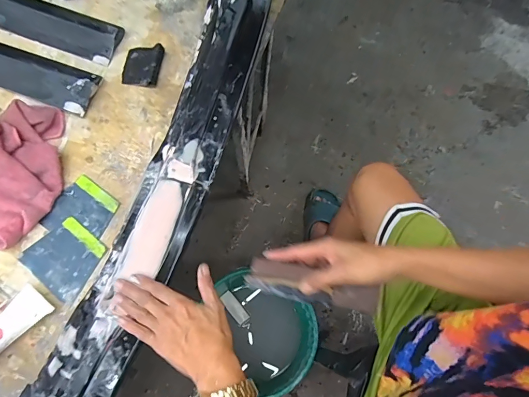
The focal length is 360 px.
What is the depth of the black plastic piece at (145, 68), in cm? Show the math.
Edge pixels: (143, 47), (143, 87)
True span ≈ 6.8 cm
Apparent span = 87 - 47 = 40 px
Distance from the camera = focal length × true span / apparent span = 360 × 6.8 / 40 = 61.2 cm
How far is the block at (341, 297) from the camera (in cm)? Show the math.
Edge pixels: (249, 269), (377, 303)
True span ≈ 16.9 cm
Apparent span = √((377 - 249)² + (303 - 269)²) = 132 px
Distance from the camera = focal length × true span / apparent span = 360 × 16.9 / 132 = 46.1 cm
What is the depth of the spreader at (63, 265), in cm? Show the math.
Edge pixels: (90, 232), (40, 283)
True span ≈ 10.7 cm
Apparent span = √((90 - 40)² + (283 - 232)²) = 71 px
Distance from the camera = focal length × true span / apparent span = 360 × 10.7 / 71 = 54.3 cm
